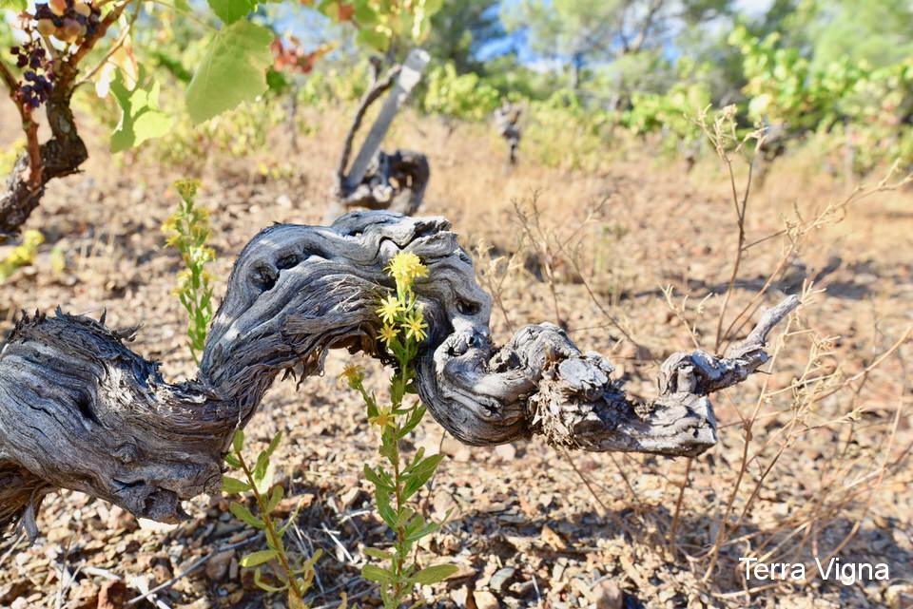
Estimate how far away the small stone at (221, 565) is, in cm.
63.5
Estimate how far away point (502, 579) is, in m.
0.640
